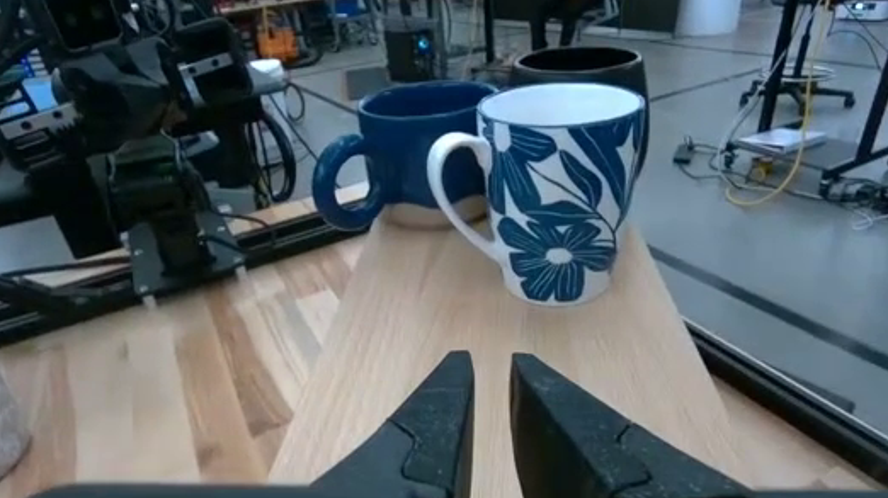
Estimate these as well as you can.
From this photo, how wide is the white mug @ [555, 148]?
100 millimeters
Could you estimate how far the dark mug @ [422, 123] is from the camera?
342 millimeters
